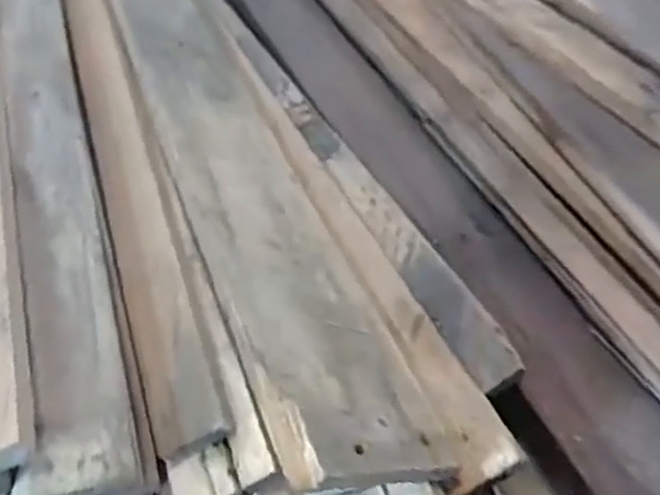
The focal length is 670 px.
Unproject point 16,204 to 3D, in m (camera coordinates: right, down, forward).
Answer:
(-0.270, -0.038, 0.534)

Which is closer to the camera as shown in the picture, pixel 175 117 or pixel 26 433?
pixel 26 433

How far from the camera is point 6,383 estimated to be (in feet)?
1.31

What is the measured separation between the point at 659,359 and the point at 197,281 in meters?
0.39

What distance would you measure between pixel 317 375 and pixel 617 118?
1.514ft

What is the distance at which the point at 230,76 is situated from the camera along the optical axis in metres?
0.85

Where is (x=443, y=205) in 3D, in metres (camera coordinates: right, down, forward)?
(0.111, -0.043, 0.748)

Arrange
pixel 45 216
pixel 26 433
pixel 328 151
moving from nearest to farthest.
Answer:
pixel 26 433, pixel 45 216, pixel 328 151

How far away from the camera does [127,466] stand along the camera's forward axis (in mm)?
417

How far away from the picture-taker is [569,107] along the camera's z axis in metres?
0.82

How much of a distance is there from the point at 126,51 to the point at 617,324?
1.958ft

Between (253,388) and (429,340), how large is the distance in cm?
19.0

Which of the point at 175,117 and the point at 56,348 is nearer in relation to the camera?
the point at 56,348

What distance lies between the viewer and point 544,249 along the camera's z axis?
27.55 inches

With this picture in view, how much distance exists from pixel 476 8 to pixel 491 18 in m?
0.03

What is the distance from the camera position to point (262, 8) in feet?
3.31

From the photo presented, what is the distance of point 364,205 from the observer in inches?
29.11

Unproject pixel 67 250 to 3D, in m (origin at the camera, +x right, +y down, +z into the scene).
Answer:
(-0.217, 0.002, 0.519)

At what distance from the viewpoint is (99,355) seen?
46.0 cm

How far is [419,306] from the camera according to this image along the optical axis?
64.7cm

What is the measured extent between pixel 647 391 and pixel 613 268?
0.11 metres

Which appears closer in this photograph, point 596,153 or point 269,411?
point 269,411

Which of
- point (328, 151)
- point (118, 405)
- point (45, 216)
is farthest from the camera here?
point (328, 151)
